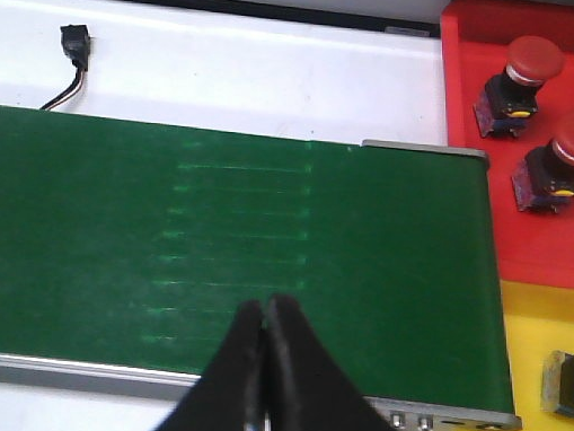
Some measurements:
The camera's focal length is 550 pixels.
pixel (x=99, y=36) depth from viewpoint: 45.7 centimeters
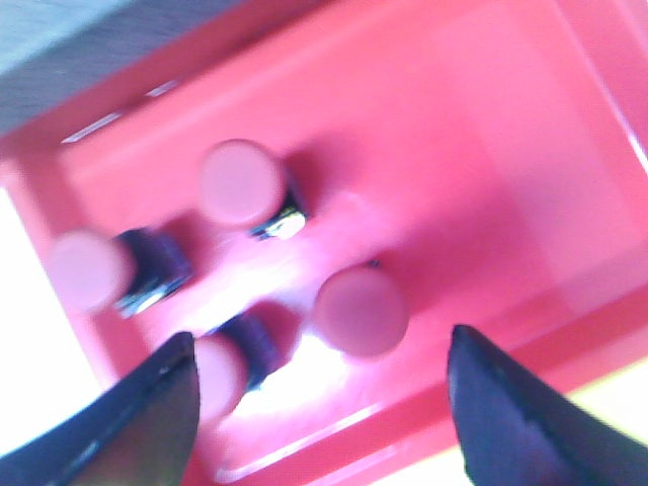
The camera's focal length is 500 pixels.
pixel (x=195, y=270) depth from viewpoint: 28.1 centimeters
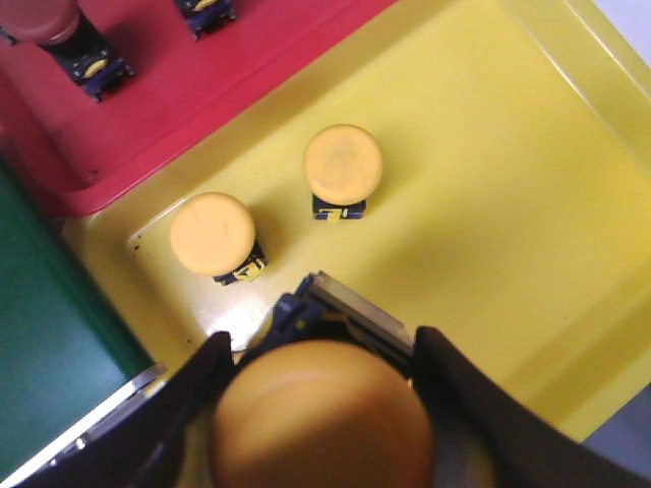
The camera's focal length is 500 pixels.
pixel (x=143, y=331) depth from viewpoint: 26.3 centimeters
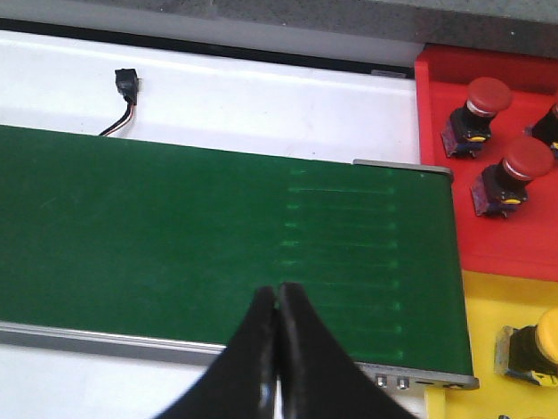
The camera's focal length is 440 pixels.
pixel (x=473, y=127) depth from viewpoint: 39.6 centimeters
